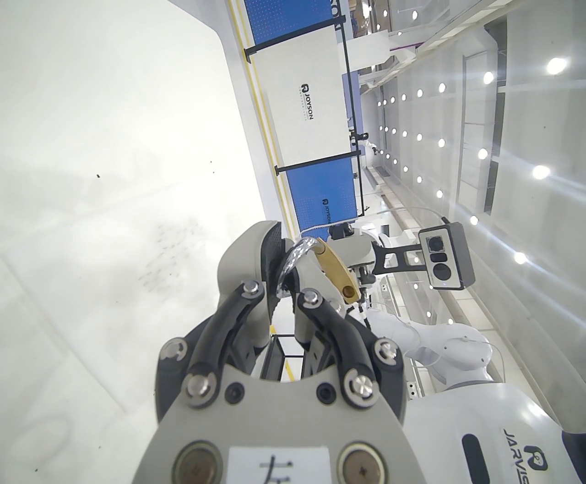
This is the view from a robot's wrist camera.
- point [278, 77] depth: 9 feet.
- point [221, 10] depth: 7 feet.
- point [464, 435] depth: 1 foot.
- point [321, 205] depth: 12 feet.
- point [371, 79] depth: 25 feet.
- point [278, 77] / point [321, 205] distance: 6 feet.
